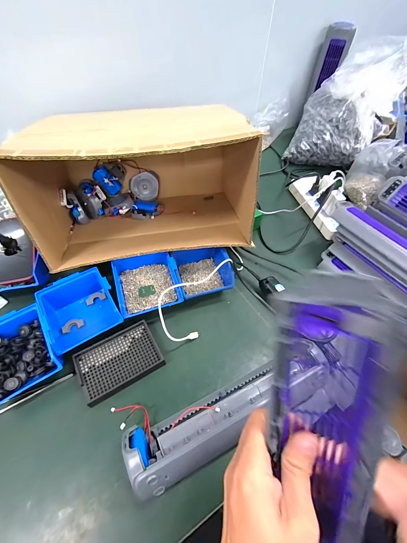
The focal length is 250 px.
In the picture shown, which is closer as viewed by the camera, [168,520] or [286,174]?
[168,520]

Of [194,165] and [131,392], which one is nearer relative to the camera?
[131,392]

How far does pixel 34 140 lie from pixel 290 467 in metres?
0.55

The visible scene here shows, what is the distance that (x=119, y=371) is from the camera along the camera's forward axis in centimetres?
43.4

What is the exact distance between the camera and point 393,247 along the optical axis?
48.2 centimetres

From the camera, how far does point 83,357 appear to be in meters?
0.44

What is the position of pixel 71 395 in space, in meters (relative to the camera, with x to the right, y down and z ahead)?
(-0.214, 0.200, 0.405)

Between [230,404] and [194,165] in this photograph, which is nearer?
[230,404]

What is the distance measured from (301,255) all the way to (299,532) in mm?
516

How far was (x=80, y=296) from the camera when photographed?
532mm

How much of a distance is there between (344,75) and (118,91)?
28.36 inches

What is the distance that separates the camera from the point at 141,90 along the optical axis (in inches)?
32.82

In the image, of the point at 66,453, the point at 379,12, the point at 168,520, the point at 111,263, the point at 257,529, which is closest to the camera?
the point at 257,529

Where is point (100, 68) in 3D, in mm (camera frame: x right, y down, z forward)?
(-327, -644, 796)

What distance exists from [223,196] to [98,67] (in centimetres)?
58.9

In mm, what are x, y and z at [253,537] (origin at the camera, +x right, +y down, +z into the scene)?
(35, 186, 176)

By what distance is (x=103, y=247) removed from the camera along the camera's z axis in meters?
0.55

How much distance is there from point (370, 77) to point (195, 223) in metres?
0.70

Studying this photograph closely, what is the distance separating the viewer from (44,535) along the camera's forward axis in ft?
1.05

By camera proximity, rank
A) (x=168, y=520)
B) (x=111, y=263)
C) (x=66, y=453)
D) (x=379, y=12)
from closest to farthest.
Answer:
(x=168, y=520)
(x=66, y=453)
(x=111, y=263)
(x=379, y=12)

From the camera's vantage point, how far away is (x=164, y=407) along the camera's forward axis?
405 millimetres

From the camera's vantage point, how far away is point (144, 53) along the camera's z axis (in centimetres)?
77.2

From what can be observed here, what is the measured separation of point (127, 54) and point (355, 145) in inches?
29.61
